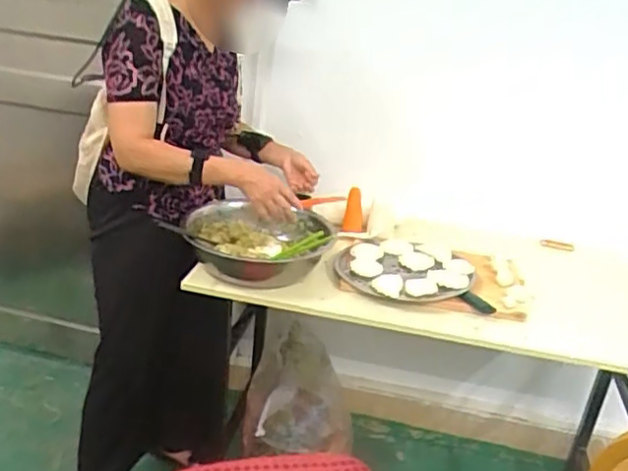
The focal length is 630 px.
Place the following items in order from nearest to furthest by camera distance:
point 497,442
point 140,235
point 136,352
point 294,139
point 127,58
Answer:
point 127,58
point 140,235
point 136,352
point 294,139
point 497,442

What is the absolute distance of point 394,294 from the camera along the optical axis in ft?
4.05

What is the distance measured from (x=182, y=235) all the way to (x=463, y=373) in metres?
1.03

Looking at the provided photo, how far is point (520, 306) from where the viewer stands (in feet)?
4.07

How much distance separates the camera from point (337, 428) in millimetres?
1641

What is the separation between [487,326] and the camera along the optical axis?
1.21 m

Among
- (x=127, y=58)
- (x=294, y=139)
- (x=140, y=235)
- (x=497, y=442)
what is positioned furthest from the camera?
(x=497, y=442)

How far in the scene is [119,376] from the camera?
1515 mm

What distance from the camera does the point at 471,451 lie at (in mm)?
1888

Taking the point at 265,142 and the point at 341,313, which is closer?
the point at 341,313

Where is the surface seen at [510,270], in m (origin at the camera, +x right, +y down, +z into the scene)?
(0.442, 0.079, 1.418)

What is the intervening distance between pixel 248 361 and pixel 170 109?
38.09 inches

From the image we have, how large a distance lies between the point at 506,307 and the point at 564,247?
540mm

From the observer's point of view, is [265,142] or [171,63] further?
[265,142]

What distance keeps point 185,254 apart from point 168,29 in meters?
0.42

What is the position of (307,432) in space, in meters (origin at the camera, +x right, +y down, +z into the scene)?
(-0.016, 0.482, 1.547)

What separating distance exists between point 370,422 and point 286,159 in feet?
3.03

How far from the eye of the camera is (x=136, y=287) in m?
1.33

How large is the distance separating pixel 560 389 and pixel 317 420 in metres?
0.71

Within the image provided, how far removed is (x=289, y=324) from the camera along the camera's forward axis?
175.9 centimetres

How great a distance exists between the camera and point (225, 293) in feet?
4.01

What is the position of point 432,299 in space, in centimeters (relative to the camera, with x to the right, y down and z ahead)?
(23.3, 12.5, 124.1)

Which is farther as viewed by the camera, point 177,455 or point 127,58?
point 177,455
